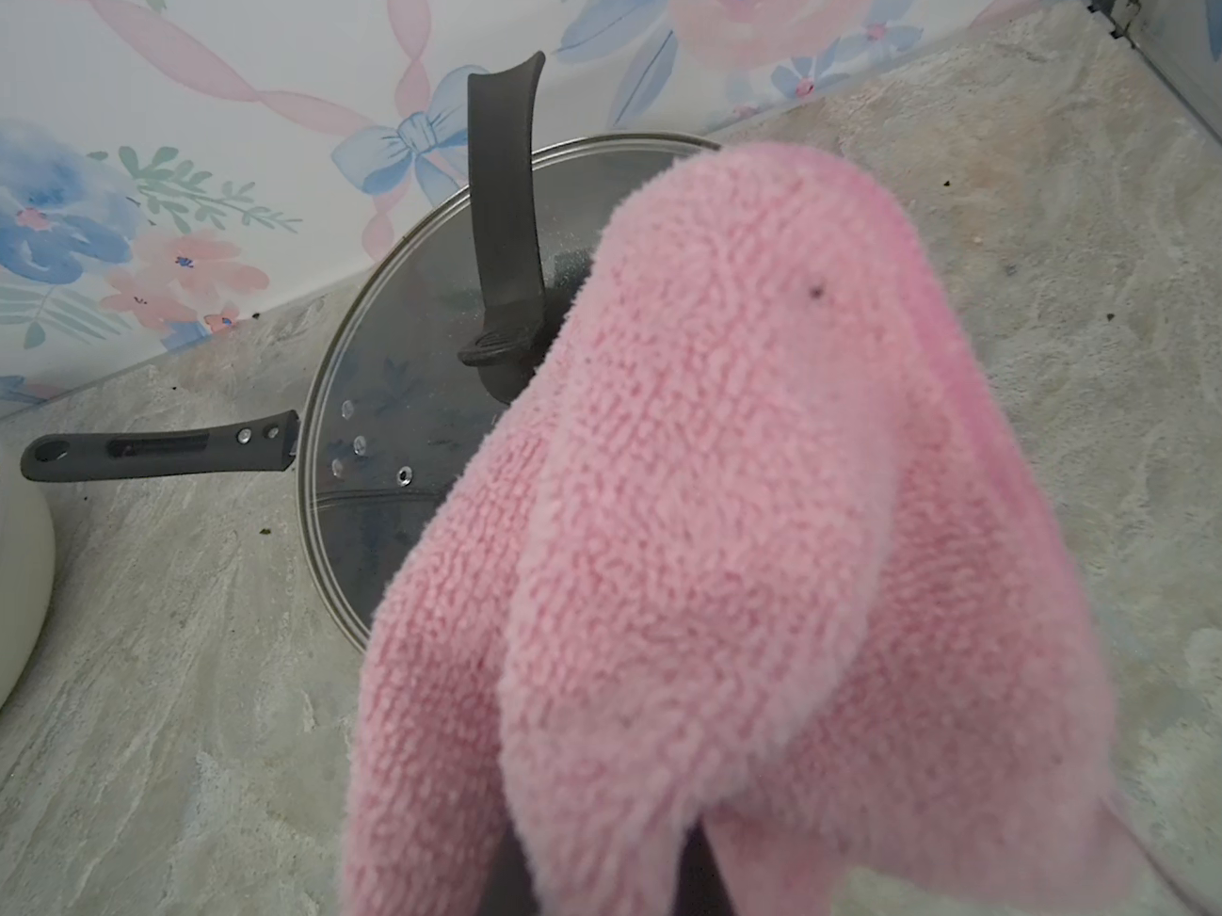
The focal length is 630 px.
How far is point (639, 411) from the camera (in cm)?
7.7
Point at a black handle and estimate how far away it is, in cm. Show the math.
Position in the image: (247, 446)
Edge pixels: (21, 467), (296, 439)
Apparent span = √((296 - 21)² + (467 - 439)²) = 276 px
Real span ≈ 16.9 cm
Depth = focal length · real span / apparent span = 630 · 16.9 / 276 = 38.6 cm
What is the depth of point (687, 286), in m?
0.079
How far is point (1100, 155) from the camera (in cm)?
39.4
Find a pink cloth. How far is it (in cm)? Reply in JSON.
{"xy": [736, 611], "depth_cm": 7.1}
